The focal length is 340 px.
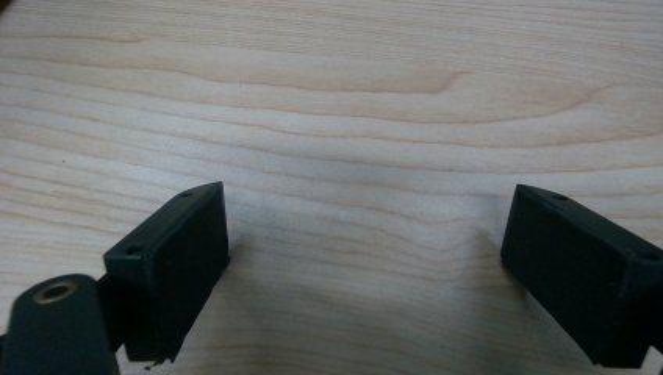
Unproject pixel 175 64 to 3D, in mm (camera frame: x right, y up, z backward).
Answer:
(-63, 50, -137)

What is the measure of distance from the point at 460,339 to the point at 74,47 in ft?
0.597

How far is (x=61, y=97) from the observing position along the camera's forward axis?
0.129 meters

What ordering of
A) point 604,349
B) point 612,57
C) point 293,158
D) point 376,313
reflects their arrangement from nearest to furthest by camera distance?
1. point 604,349
2. point 376,313
3. point 293,158
4. point 612,57

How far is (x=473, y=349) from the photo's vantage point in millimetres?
89

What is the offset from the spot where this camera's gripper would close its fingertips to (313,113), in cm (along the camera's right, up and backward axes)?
(-1.5, 3.4, -1.3)

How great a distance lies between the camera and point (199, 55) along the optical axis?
13.9cm

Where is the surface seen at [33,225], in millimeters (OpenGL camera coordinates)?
(-93, -12, -105)

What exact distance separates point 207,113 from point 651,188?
15.3 cm

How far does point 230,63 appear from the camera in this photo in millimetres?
137

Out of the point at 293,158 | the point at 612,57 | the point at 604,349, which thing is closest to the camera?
the point at 604,349

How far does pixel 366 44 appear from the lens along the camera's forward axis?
14.2 cm

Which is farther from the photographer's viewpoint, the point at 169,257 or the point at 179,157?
the point at 179,157

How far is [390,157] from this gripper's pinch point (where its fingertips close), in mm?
21

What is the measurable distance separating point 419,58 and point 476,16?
38 millimetres

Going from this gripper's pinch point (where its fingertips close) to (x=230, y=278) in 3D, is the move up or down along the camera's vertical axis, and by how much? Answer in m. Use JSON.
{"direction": "down", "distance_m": 0.020}

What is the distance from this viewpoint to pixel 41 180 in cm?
11.3

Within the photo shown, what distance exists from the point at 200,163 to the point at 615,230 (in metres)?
0.112

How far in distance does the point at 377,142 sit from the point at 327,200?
0.028 meters

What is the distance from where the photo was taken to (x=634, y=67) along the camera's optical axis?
0.134 meters

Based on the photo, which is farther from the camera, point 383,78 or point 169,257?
point 383,78

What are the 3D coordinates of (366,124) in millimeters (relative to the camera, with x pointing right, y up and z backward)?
(13, 23, -122)

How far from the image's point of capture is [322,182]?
4.40 inches

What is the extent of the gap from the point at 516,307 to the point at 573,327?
0.086ft

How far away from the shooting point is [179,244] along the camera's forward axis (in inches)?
2.63

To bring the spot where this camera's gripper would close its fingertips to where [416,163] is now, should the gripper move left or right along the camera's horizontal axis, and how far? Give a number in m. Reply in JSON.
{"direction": "right", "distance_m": 0.020}

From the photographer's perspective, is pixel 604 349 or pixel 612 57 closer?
pixel 604 349
